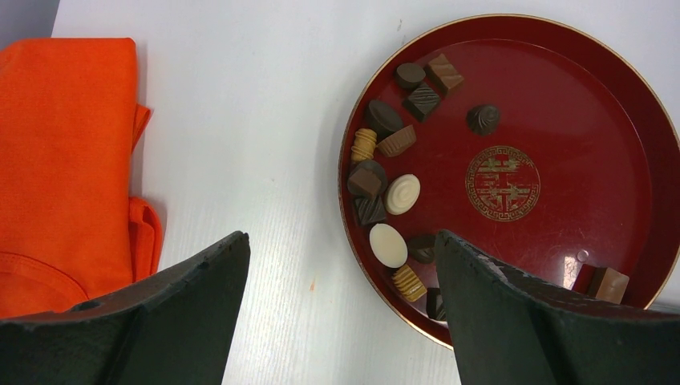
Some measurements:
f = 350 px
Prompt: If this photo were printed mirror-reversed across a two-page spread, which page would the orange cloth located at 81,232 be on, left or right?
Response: right

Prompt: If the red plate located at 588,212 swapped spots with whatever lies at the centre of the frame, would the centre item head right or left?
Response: right

